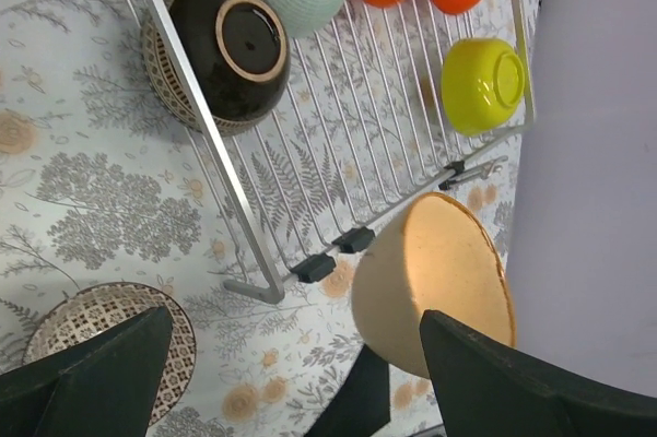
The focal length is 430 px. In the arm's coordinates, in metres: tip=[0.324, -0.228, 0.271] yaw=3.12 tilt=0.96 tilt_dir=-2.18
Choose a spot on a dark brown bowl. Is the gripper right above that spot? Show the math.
Dark brown bowl: at (233, 38)
Where the gripper would land: (105, 257)
Offset right in the picture ≈ 0.056 m
Offset up in the picture ≈ 0.146 m
Picture right, in the arm's axes = (cos(yaw), sin(yaw)) = (cos(3.12), sin(3.12)) = (-1.000, 0.022)
Picture up, in the arm's axes = (-sin(yaw), cos(yaw)) = (-0.022, -1.000)
Move = offset right * picture right + offset up * picture up = 0.056 * (-1.000, 0.022) + 0.146 * (-0.022, -1.000) = (-0.059, -0.145) m
Goal = tip + move = (0.324, -0.228) + (-0.059, -0.145) = (0.265, -0.373) m
Length of the move = sqrt((-0.059)^2 + (-0.145)^2) = 0.157 m
Lined up (within 0.02 m)? 0.157 >= 0.02, so no
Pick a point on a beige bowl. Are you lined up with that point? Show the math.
Beige bowl: at (432, 259)
Where the gripper would land: (105, 257)
Offset right in the picture ≈ 0.111 m
Offset up in the picture ≈ 0.011 m
Picture right, in the arm's axes = (cos(yaw), sin(yaw)) = (cos(3.12), sin(3.12)) = (-1.000, 0.022)
Picture up, in the arm's axes = (-sin(yaw), cos(yaw)) = (-0.022, -1.000)
Move = offset right * picture right + offset up * picture up = 0.111 * (-1.000, 0.022) + 0.011 * (-0.022, -1.000) = (-0.111, -0.009) m
Goal = tip + move = (0.324, -0.228) + (-0.111, -0.009) = (0.213, -0.237) m
Length of the move = sqrt((-0.111)^2 + (-0.009)^2) = 0.111 m
Lined up (within 0.02 m)? 0.111 >= 0.02, so no
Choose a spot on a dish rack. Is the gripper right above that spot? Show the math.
Dish rack: at (356, 139)
Where the gripper would land: (105, 257)
Offset right in the picture ≈ 0.269 m
Offset up in the picture ≈ 0.118 m
Picture right, in the arm's axes = (cos(yaw), sin(yaw)) = (cos(3.12), sin(3.12)) = (-1.000, 0.022)
Picture up, in the arm's axes = (-sin(yaw), cos(yaw)) = (-0.022, -1.000)
Move = offset right * picture right + offset up * picture up = 0.269 * (-1.000, 0.022) + 0.118 * (-0.022, -1.000) = (-0.272, -0.112) m
Goal = tip + move = (0.324, -0.228) + (-0.272, -0.112) = (0.052, -0.340) m
Length of the move = sqrt((-0.272)^2 + (-0.112)^2) = 0.294 m
Lined up (within 0.02 m)? 0.294 >= 0.02, so no
